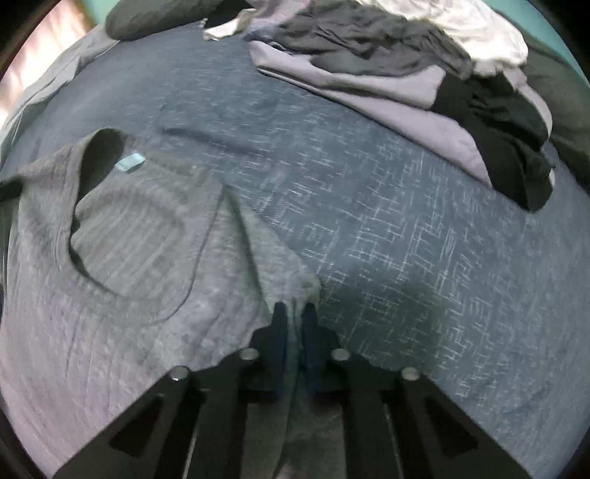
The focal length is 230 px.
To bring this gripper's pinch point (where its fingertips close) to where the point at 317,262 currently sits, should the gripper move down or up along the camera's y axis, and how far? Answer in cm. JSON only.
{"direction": "up", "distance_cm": 3.0}

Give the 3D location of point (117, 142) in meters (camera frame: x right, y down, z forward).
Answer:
(-0.174, -0.110, 0.155)

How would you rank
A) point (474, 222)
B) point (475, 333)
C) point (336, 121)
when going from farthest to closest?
point (336, 121)
point (474, 222)
point (475, 333)

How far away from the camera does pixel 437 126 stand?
14.3cm

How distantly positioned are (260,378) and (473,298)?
0.150 metres

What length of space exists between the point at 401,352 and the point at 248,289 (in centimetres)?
9.9

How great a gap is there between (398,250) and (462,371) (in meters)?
0.101

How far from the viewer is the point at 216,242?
0.132 m

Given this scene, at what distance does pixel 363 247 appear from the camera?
135 mm

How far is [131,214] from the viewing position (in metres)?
0.143

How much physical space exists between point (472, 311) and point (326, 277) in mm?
112

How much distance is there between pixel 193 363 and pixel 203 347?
0.014 m

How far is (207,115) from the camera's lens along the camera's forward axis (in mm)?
173

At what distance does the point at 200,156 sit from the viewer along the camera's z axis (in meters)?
0.160

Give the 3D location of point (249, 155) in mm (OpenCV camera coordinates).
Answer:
(-32, -73, 157)

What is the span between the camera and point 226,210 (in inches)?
5.49

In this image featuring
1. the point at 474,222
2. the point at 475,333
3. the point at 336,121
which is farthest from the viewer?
the point at 336,121

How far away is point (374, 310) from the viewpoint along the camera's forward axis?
0.407 feet

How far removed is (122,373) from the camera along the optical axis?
0.341ft

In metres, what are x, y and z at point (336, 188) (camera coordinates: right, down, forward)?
(0.030, -0.044, 0.147)

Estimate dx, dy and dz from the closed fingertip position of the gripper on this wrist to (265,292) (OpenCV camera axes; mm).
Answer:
(-16, -14, 0)

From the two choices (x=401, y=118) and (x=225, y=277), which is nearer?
(x=225, y=277)

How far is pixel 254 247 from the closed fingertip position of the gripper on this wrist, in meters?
0.047

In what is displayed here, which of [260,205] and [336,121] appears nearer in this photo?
[260,205]

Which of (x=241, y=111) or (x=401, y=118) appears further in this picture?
(x=241, y=111)

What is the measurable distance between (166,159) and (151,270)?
0.097 m

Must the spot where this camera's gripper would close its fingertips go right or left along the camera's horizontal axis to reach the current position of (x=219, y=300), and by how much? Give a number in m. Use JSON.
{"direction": "left", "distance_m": 0.041}
